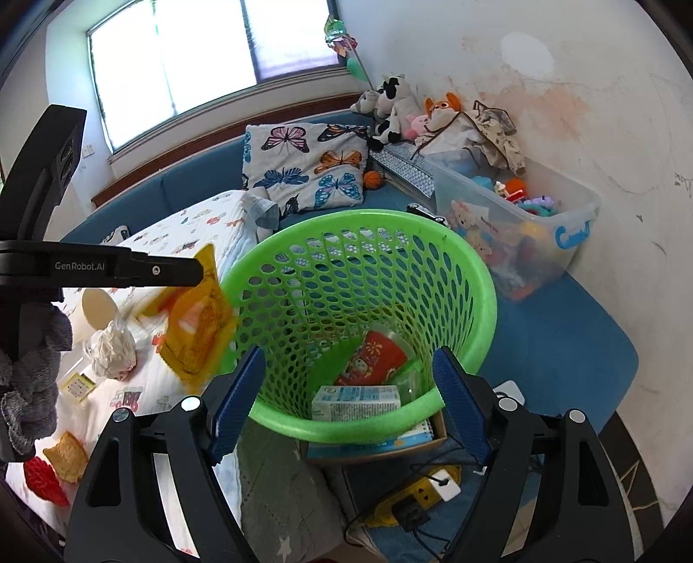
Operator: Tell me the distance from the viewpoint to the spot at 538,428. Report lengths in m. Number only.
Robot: 0.060
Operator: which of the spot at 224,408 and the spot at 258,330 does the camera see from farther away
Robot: spot at 258,330
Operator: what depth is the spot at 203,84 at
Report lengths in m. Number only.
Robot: 1.378
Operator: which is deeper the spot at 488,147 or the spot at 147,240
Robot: spot at 488,147
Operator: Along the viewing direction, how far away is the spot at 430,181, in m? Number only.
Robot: 0.829
